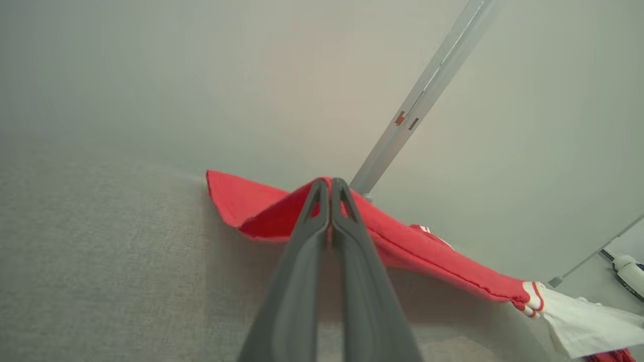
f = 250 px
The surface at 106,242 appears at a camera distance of nineteen centimetres.
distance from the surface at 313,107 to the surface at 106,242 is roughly forty-six centimetres
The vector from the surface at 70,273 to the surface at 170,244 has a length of seven centimetres.
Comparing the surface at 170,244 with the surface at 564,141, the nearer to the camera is the surface at 170,244.
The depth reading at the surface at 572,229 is ninety-eight centimetres.
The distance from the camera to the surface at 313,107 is fifty-six centimetres.
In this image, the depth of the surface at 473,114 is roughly sixty-three centimetres.
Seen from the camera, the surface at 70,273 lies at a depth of sixteen centimetres.
